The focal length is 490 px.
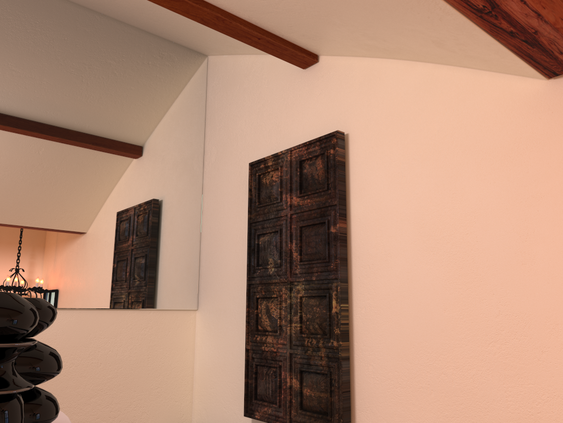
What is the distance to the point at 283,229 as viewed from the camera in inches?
91.0

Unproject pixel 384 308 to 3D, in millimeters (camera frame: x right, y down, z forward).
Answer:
(399, 302, 1895)

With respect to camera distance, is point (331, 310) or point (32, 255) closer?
point (331, 310)

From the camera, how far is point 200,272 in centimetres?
295

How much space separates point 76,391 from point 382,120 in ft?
6.42

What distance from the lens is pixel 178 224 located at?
2.91 m

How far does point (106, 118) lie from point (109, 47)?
17.3 inches

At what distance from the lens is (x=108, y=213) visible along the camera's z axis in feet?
8.65

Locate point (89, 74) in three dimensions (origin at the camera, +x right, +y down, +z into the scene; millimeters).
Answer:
(-1068, -870, 2707)

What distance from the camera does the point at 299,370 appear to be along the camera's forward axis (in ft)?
6.97

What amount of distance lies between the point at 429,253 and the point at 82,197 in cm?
179

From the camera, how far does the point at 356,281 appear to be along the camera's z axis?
201 cm

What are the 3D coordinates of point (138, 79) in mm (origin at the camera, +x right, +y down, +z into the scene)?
(-850, -904, 2904)

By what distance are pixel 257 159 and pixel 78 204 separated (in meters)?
0.97

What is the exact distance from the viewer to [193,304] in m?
2.90

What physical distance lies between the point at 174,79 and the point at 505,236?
2266 millimetres

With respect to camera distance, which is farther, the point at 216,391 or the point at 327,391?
the point at 216,391

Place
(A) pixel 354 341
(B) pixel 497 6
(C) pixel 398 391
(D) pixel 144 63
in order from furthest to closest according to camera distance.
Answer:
(D) pixel 144 63 → (A) pixel 354 341 → (C) pixel 398 391 → (B) pixel 497 6

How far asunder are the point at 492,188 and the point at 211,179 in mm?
1787

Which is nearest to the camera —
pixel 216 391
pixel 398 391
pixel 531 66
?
pixel 531 66

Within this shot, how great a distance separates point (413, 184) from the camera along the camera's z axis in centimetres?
186

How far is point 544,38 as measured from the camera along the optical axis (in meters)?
1.31

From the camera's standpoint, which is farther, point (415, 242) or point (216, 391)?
point (216, 391)
